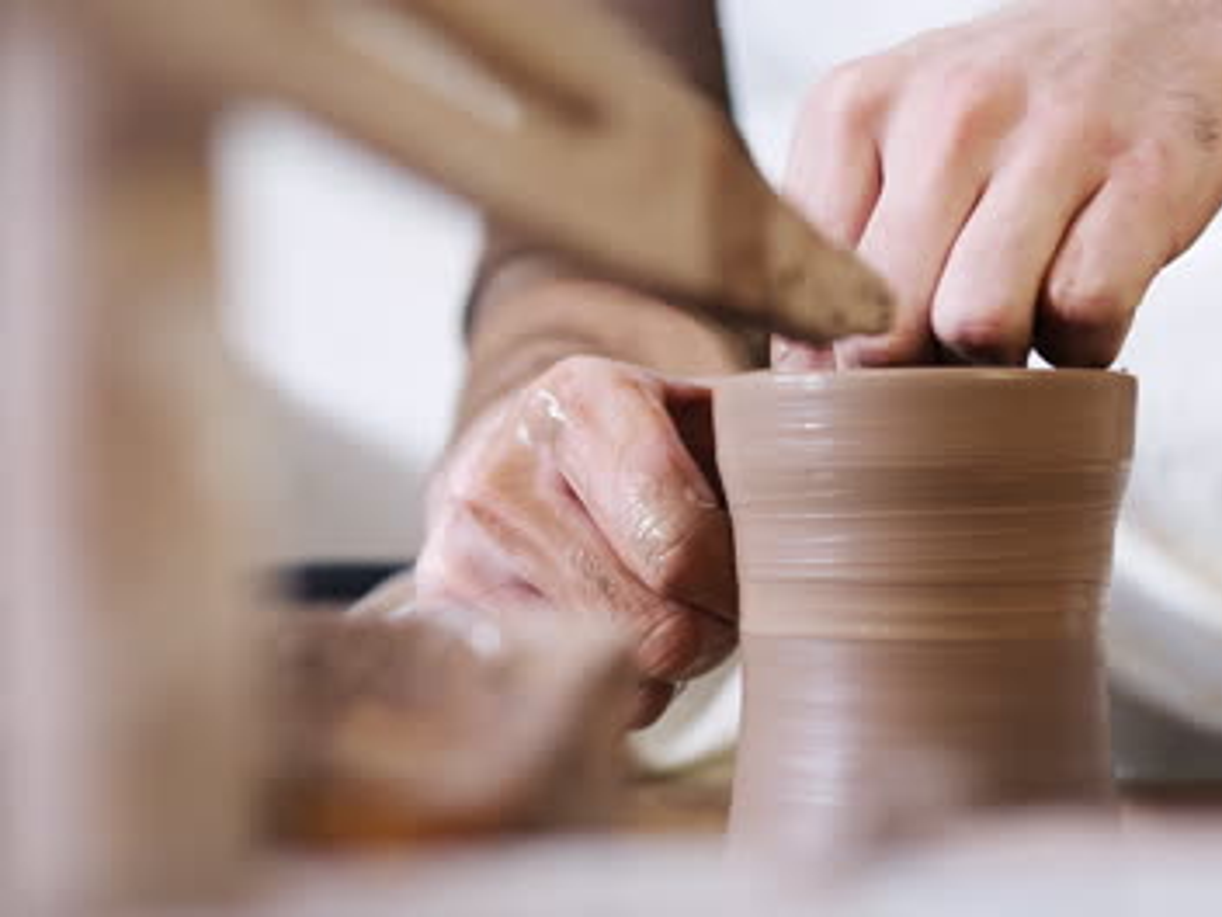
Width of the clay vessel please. My estimate is 8.7 cm.
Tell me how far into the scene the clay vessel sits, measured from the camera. 62.5 cm or so.
